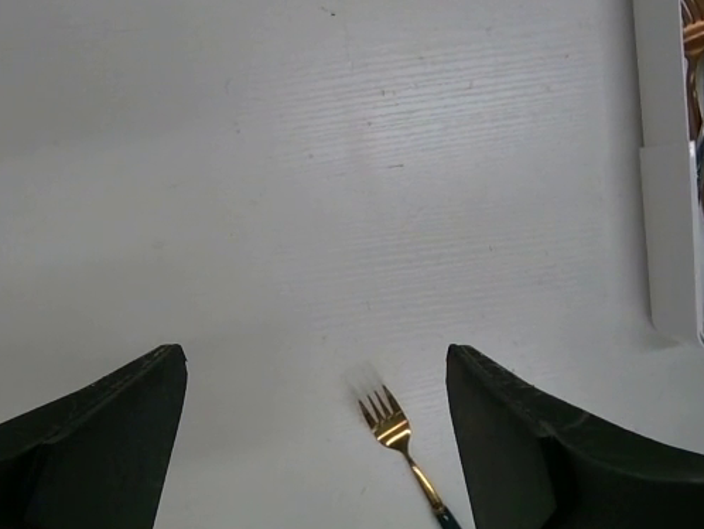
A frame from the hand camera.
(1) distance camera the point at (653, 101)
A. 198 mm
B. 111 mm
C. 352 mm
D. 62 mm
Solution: C
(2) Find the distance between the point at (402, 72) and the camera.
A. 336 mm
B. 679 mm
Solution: A
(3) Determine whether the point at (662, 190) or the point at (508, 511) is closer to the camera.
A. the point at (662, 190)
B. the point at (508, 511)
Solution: B
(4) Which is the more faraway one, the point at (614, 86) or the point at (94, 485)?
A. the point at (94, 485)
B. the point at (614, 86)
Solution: B
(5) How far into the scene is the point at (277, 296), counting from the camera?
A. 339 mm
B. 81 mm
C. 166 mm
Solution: A
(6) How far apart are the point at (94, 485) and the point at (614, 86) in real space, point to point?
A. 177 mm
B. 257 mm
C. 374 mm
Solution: C
